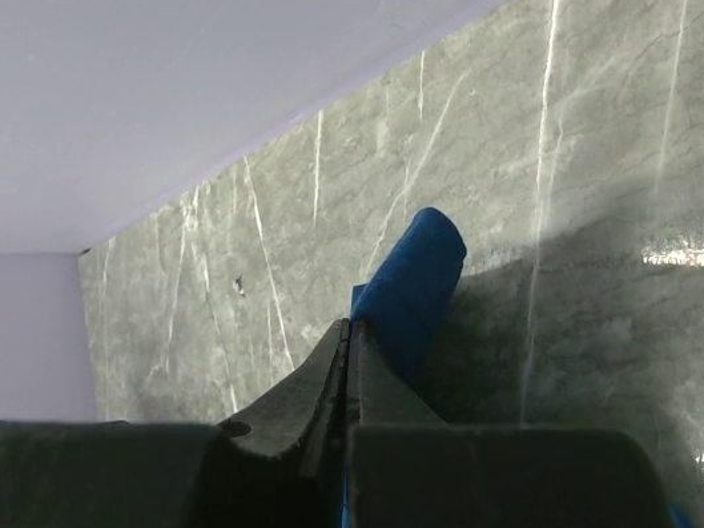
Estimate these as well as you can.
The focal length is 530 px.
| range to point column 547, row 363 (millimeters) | 203 |
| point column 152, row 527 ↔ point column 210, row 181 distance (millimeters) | 408 |
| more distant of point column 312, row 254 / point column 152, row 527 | point column 312, row 254 |
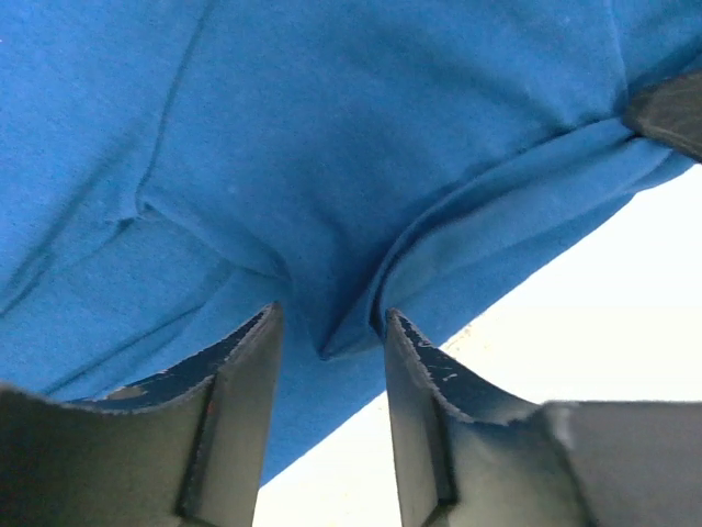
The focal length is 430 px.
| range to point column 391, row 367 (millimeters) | 128 |
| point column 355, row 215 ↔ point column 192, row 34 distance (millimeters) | 78 |
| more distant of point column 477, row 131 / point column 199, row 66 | point column 477, row 131 |
